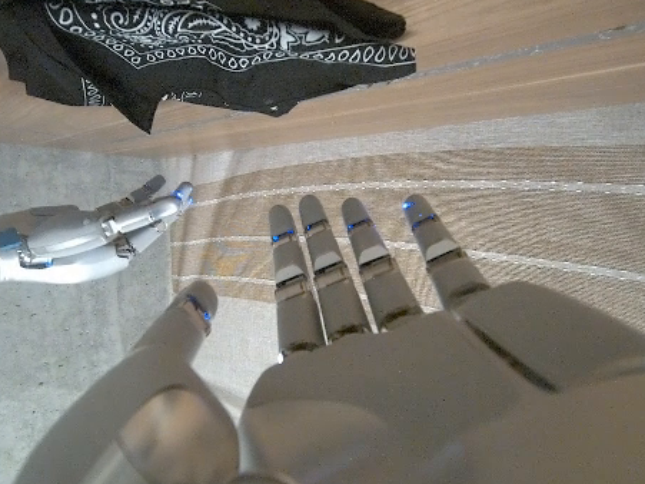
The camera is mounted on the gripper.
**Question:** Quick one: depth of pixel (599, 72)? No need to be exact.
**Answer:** 0.36 meters.

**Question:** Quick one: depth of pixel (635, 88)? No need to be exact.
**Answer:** 0.41 meters.

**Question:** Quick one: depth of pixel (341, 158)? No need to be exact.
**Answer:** 0.69 meters.

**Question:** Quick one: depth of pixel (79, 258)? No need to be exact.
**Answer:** 0.27 meters.

